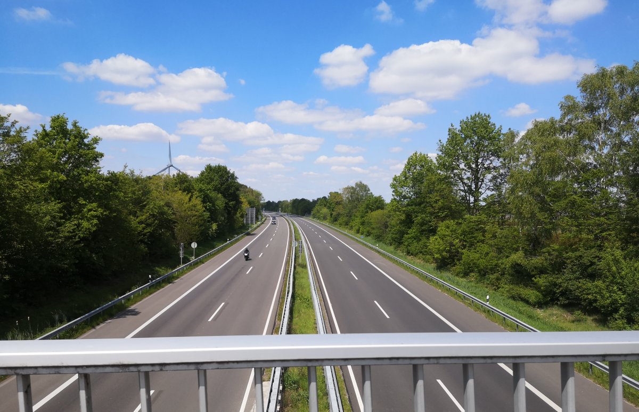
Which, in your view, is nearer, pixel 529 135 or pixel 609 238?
pixel 609 238

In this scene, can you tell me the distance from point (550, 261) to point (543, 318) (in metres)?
4.49

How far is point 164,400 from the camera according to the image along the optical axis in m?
8.47

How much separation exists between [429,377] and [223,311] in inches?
457

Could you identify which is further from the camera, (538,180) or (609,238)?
(538,180)

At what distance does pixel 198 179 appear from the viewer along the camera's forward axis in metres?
65.3

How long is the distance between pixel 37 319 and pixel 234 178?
54833 mm

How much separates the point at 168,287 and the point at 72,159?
10401 millimetres

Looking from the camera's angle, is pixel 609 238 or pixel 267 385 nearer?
pixel 267 385

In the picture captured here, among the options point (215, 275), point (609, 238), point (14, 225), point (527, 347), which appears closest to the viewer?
point (527, 347)

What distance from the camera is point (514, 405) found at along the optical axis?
186 centimetres

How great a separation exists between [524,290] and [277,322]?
1681 centimetres

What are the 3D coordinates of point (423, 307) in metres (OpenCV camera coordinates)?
(5.98, 5.82, 19.86)

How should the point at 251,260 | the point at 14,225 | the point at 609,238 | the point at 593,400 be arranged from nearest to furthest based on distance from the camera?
the point at 593,400 < the point at 14,225 < the point at 609,238 < the point at 251,260

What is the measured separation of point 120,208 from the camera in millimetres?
24172

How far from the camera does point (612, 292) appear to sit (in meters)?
17.0

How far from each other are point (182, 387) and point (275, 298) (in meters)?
12.7

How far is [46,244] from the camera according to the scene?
1789cm

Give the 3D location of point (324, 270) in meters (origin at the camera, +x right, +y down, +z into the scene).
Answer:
(0.42, 5.94, 31.83)

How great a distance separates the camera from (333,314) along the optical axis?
18.4 metres

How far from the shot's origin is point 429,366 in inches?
527

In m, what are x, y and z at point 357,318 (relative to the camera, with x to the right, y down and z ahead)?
(1.91, 5.71, 17.56)

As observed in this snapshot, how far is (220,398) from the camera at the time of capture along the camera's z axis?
30.3ft
